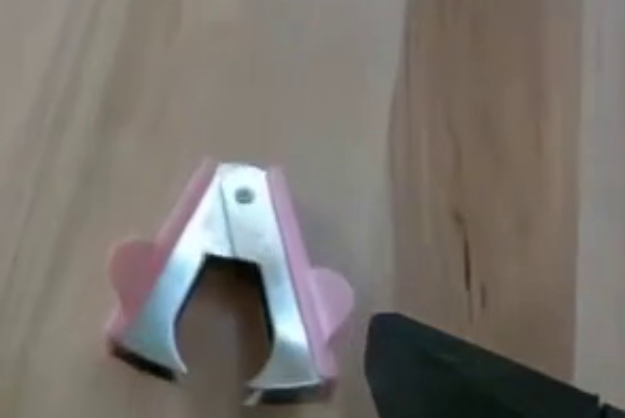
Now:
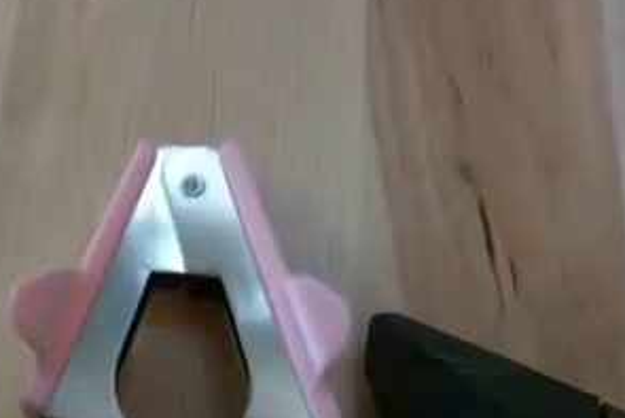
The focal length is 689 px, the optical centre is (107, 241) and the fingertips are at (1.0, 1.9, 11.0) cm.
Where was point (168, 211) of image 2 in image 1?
[223, 211]
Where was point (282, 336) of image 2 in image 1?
[301, 310]
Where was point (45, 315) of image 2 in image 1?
[128, 272]
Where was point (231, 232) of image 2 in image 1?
[271, 233]
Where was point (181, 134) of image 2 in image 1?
[237, 155]
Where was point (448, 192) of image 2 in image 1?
[441, 227]
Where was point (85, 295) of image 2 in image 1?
[157, 263]
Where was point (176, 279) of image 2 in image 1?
[226, 261]
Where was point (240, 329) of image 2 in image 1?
[269, 303]
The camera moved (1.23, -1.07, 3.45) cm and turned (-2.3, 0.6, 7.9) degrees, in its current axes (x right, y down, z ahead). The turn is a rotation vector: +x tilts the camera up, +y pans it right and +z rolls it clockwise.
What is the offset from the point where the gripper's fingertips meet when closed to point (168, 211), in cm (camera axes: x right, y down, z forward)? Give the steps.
Same point in image 1: (223, 211)
Lens distortion: small
Corrected for the turn = (223, 211) rotated by (2.3, -0.6, -7.9) degrees = (209, 168)
Disparity in y = 168 − 211 = -43 px
Pixels from centre = 168 − 241 = -73 px
Depth = (focal length × move down − pixels from centre × move ahead) ÷ disparity = (689 × (-1.07) − (-73) × 3.45) ÷ (-43) = (-737.23 − (-251.85)) ÷ (-43) = -485.38 ÷ (-43) = 11.3 cm
Right of the camera = (x − centre x) × depth ÷ focal length = (168 − 107) × 11.3 ÷ 689 = 1.0 cm
Down from the camera = (y − centre y) × depth ÷ focal length = (211 − 241) × 11.3 ÷ 689 = -0.5 cm
From the fingertips = (right, down, depth) − fingertips = (1.0, -0.5, 11.3) − (1.0, 1.9, 11.0) = (0.0, -2.4, 0.3) cm
Between the fingers? no
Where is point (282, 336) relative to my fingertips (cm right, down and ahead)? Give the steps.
Same point in image 1: (301, 310)
Lens distortion: small
Corrected for the turn = (301, 310) rotated by (2.3, -0.6, -7.9) degrees = (298, 255)
Disparity in y = 255 − 336 = -81 px
Pixels from centre = 255 − 241 = 14 px
Depth = (focal length × move down − pixels from centre × move ahead) ÷ disparity = (689 × (-1.07) − 14 × 3.45) ÷ (-81) = (-737.23 − 48.3) ÷ (-81) = -785.53 ÷ (-81) = 9.7 cm
Right of the camera = (x − centre x) × depth ÷ focal length = (282 − 107) × 9.7 ÷ 689 = 2.5 cm
Down from the camera = (y − centre y) × depth ÷ focal length = (336 − 241) × 9.7 ÷ 689 = 1.3 cm
From the fingertips = (right, down, depth) − fingertips = (2.5, 1.3, 9.7) − (1.0, 1.9, 11.0) = (1.5, -0.6, -1.3) cm
Between the fingers? yes
